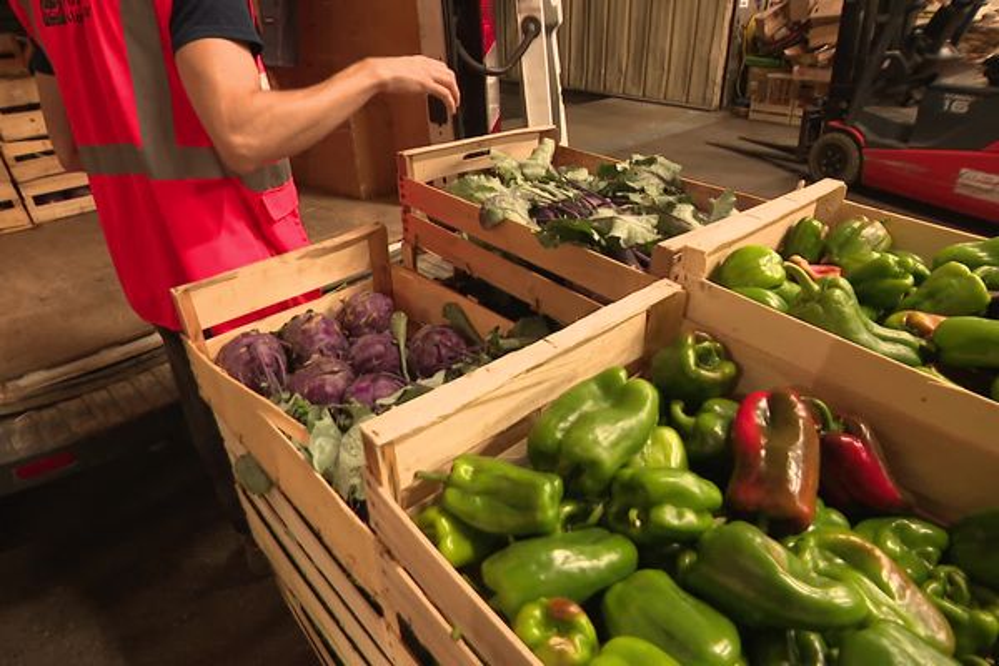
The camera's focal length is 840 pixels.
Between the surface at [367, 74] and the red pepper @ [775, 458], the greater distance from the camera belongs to the surface at [367, 74].
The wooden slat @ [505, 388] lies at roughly 71.8 centimetres from the camera.
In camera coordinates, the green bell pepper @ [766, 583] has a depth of 60.8 centimetres.
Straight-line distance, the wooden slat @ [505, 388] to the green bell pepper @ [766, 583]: 25.5 centimetres.
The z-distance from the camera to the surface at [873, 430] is 73.5 centimetres.
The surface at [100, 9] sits 88.7 centimetres from the camera.
